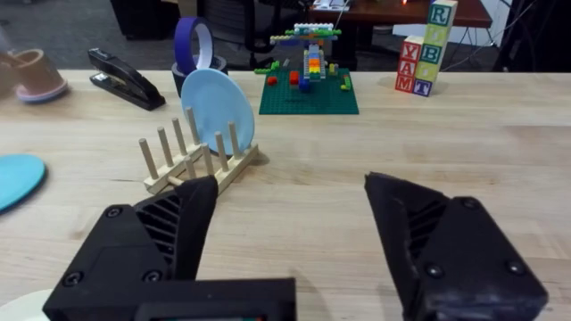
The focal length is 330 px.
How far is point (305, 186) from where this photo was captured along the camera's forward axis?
1.311ft

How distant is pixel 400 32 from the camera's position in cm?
283.4

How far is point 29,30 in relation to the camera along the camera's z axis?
3.46 m

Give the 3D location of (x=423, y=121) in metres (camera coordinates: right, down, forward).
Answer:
(0.206, -0.053, 0.504)

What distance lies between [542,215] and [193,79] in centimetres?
42.9

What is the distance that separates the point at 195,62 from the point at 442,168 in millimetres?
442

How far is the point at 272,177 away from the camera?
413mm

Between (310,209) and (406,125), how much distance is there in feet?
0.73

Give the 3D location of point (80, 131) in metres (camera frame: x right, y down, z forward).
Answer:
(-0.320, -0.037, 0.500)

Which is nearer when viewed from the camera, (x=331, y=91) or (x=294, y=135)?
(x=294, y=135)

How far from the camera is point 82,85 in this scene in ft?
2.02

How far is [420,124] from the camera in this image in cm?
49.7

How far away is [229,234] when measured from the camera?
1.145ft

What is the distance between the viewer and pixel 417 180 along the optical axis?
1.327 ft

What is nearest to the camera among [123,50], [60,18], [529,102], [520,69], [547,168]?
[547,168]

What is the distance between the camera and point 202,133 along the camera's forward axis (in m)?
0.44

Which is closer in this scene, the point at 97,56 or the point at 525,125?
the point at 525,125

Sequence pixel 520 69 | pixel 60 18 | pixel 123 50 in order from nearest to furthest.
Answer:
1. pixel 520 69
2. pixel 123 50
3. pixel 60 18

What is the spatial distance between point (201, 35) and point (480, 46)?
8.843ft

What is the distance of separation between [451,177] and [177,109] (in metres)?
0.43

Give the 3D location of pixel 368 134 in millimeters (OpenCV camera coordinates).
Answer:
(117, -32, 480)

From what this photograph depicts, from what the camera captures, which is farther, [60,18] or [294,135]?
[60,18]

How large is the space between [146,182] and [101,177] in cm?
7.9
